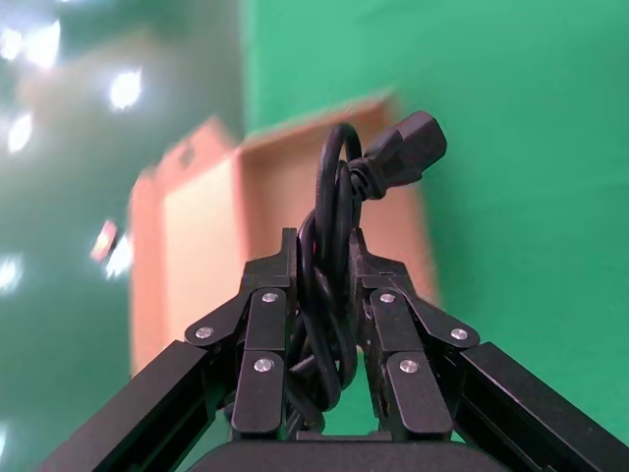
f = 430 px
Input: Identify the one closer to the camera: pixel (387,362) or pixel (439,25). Reply in plain English.
Output: It's pixel (387,362).
Input: Identify the one closer to the camera: pixel (266,371) or pixel (306,374). Reply in plain English.
Output: It's pixel (266,371).
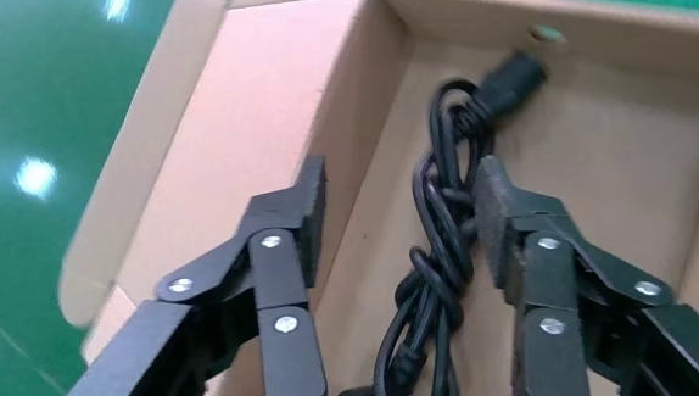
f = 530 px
Input: Identify the one closer to the camera: pixel (458,329) or pixel (37,357). Reply in plain English.
Output: It's pixel (458,329).
Input: Identify the one closer to the camera: pixel (465,255) or pixel (535,390). Reply in plain English.
Output: It's pixel (535,390).
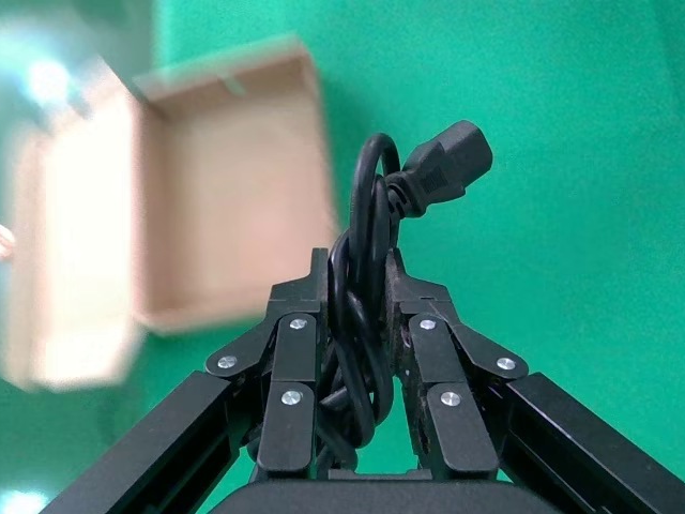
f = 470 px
Input: Identify the one closer to the camera: pixel (579,371) or pixel (280,156). Reply in plain English.
Output: It's pixel (579,371).
Input: Identify the one closer to the camera: pixel (275,127) or pixel (229,438). Reply in plain English.
Output: It's pixel (229,438).
